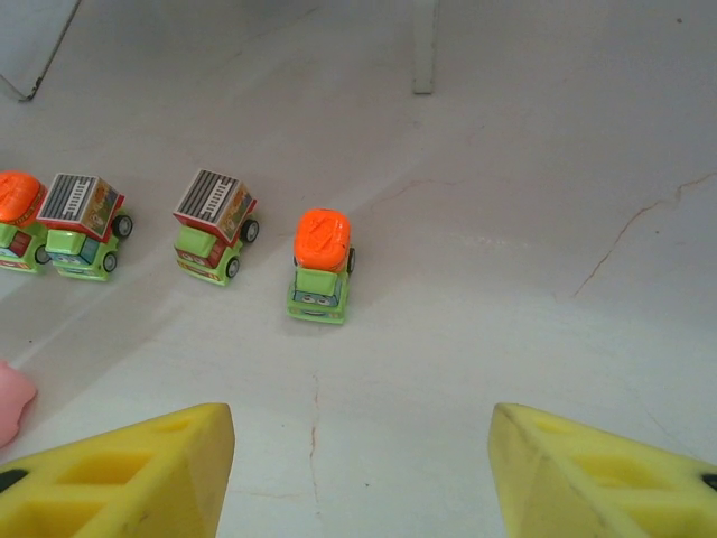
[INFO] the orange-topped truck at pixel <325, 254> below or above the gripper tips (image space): Above
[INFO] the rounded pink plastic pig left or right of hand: Left
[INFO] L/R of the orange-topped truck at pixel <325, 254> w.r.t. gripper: Left
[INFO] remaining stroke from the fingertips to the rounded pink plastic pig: 9 centimeters
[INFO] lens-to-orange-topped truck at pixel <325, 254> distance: 20 centimeters
